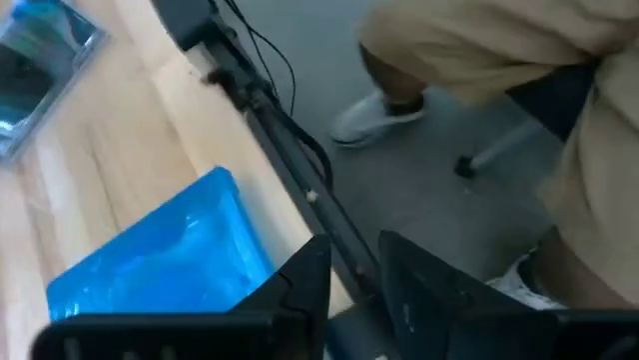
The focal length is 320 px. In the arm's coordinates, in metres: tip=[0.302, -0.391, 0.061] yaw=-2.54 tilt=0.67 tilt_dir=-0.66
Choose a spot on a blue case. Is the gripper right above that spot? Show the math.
Blue case: pixel (185, 264)
Spot straight below the gripper: (370, 253)
Offset right in the image ≈ -0.092 m
Offset up in the image ≈ -0.005 m
Image right, in the arm's axes = (cos(yaw), sin(yaw)) = (cos(-2.54), sin(-2.54)) = (-0.824, -0.566)
Image up, in the arm's axes = (-sin(yaw), cos(yaw)) = (0.566, -0.824)
Move = offset right × image right + offset up × image up = -0.092 × (-0.824, -0.566) + (-0.005) × (0.566, -0.824) = (0.073, 0.056) m
Target = tip + move = (0.302, -0.391) + (0.073, 0.056) = (0.375, -0.335) m
Distance to move = √(0.073² + 0.056²) = 0.092 m
Lined up (within 0.02 m)? 0.092 ≥ 0.02, so no
